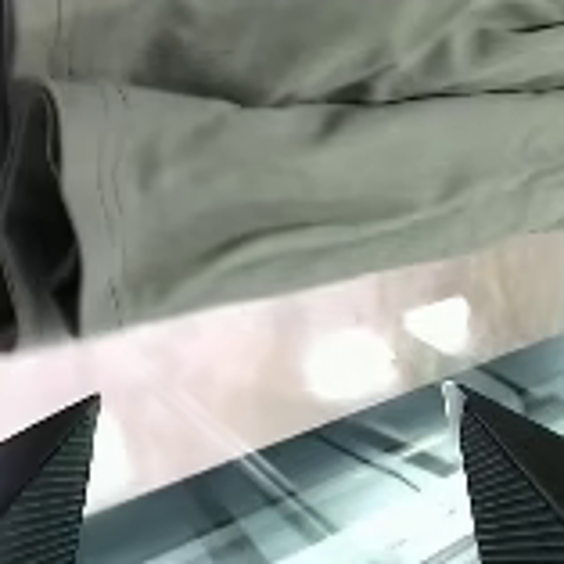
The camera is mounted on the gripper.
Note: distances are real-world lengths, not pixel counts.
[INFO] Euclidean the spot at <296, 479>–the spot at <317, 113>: 242mm
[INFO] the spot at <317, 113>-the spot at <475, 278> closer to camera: The spot at <317, 113>
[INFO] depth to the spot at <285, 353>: 428mm
